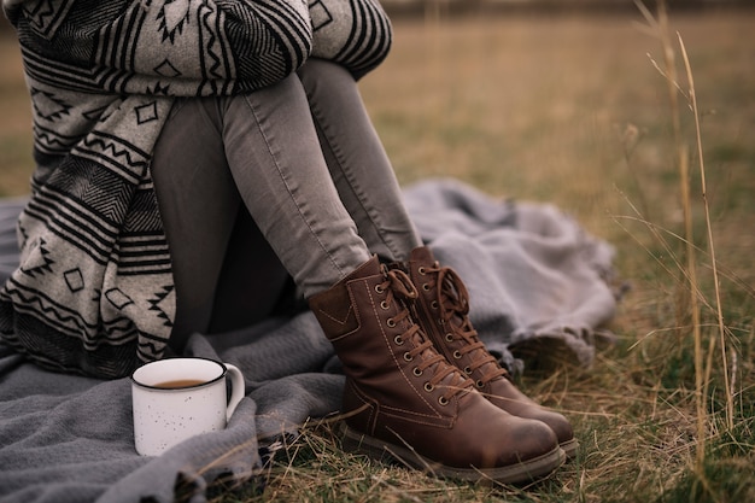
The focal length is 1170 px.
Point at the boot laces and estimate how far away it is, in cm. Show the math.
Position in the image: (421, 340)
Opposite edges: (384, 269), (452, 396)
Apparent size = √((452 − 384)² + (396 − 269)²) = 144 px
Real size ≈ 15.4 cm
Depth = focal length × real size / apparent size = 1170 × 15.4 / 144 = 125.1 cm
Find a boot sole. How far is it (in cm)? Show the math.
Position in the image: (451, 473)
Opposite edges: (343, 446), (562, 463)
Apparent size = √((562 − 343)² + (463 − 446)²) = 220 px
Real size ≈ 23.0 cm
Depth = focal length × real size / apparent size = 1170 × 23.0 / 220 = 122.3 cm
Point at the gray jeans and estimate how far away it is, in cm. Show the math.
Position in the image: (282, 194)
Opposite edges: (176, 281), (367, 115)
Apparent size = √((367 − 176)² + (281 − 115)²) = 253 px
Real size ≈ 28.6 cm
Depth = focal length × real size / apparent size = 1170 × 28.6 / 253 = 132.3 cm
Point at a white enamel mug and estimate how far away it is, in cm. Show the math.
Position in the image: (181, 401)
Opposite edges: (134, 423), (240, 372)
Apparent size = √((240 − 134)² + (423 − 372)²) = 118 px
Real size ≈ 12.0 cm
Depth = focal length × real size / apparent size = 1170 × 12.0 / 118 = 119.0 cm
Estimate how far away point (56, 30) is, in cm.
125.7
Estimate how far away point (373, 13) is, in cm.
136.4
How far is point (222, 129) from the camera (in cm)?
129.2
